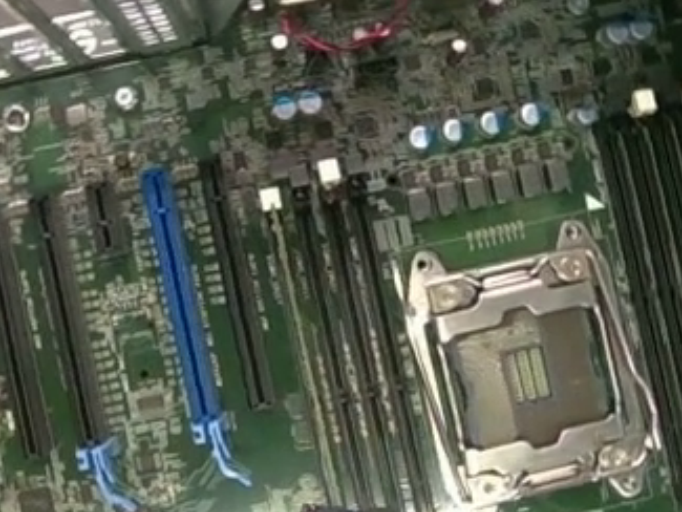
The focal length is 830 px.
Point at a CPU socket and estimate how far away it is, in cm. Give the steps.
Location: (540, 406)
Edge pixels: (428, 400), (631, 346)
Size in pixels = √((631 − 428)² + (400 − 346)²) = 210 px
True size ≈ 7.6 cm
Distance = focal length × true size ÷ size in pixels = 830 × 7.6 ÷ 210 = 30.0 cm
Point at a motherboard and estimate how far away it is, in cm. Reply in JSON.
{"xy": [242, 282], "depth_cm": 29.3}
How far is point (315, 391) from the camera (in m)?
0.298
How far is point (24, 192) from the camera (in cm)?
29.9
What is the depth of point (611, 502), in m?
0.300
